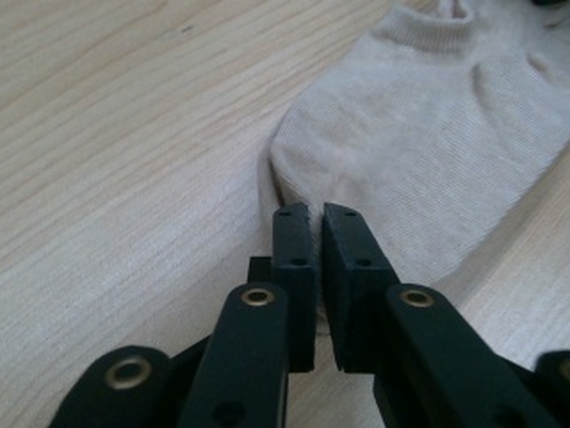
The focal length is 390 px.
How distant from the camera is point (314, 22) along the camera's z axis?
0.18 metres

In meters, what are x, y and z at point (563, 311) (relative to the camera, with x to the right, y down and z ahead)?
(0.092, 0.032, 0.129)

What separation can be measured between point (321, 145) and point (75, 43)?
0.12 metres

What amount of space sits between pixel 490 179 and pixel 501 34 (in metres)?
0.08

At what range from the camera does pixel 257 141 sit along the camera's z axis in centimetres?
15.1

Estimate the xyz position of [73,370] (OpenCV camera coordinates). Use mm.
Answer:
(-63, 47, 113)

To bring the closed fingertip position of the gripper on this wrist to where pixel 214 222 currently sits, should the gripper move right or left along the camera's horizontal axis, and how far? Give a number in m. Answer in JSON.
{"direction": "left", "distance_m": 0.032}

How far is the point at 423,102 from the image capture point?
0.496ft

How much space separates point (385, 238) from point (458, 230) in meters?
0.02

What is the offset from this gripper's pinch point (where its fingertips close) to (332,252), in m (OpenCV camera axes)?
(0.003, 0.002, -0.023)

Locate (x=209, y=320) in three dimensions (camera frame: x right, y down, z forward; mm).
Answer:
(-24, 34, 122)

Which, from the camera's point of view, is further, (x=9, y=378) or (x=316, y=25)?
(x=316, y=25)

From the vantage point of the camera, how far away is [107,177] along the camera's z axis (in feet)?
0.46

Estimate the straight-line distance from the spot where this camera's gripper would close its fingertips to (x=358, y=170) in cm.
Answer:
3.3

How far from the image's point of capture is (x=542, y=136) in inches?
5.55

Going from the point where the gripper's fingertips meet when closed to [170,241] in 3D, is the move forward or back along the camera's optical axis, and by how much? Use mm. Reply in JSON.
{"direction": "forward", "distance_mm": 19}

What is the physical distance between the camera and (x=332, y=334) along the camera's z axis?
8.7 centimetres

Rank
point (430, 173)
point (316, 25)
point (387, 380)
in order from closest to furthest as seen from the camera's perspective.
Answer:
point (387, 380), point (430, 173), point (316, 25)

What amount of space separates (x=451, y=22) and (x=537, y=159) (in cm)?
6.8

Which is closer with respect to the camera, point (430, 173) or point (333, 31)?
point (430, 173)

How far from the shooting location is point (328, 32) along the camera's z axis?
178 millimetres

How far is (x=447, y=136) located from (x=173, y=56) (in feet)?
0.39

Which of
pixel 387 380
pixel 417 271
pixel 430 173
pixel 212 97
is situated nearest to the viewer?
pixel 387 380

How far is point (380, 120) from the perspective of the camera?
0.14 meters

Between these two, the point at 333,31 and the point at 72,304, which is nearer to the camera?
the point at 72,304

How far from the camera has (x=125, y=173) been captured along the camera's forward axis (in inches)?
5.59

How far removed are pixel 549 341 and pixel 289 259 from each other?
3.92 inches
